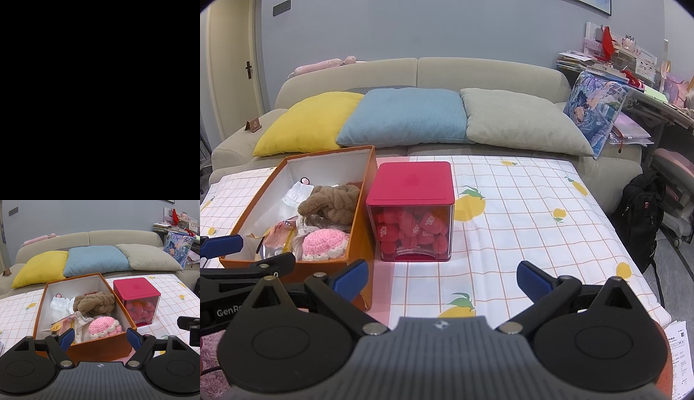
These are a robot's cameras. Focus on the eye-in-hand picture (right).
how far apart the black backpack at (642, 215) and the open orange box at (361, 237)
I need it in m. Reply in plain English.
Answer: Taking depth into account, the black backpack at (642, 215) and the open orange box at (361, 237) are 0.950 metres apart.
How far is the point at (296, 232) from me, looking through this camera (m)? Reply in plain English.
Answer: The photo places the point at (296, 232) at a depth of 0.310 metres.
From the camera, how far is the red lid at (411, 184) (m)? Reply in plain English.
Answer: The red lid at (411, 184) is at a depth of 0.330 metres.
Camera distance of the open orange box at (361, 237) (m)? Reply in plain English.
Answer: Looking through the camera, the open orange box at (361, 237) is about 0.291 metres away.
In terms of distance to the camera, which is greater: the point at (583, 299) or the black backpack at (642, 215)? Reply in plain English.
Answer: Comparing the point at (583, 299) with the black backpack at (642, 215), the object at greater depth is the black backpack at (642, 215).
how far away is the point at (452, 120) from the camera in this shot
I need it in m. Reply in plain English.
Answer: The z-distance from the camera to the point at (452, 120) is 0.686 metres.
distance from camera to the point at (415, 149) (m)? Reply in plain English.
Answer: From the look of it, the point at (415, 149) is 0.723 metres from the camera.
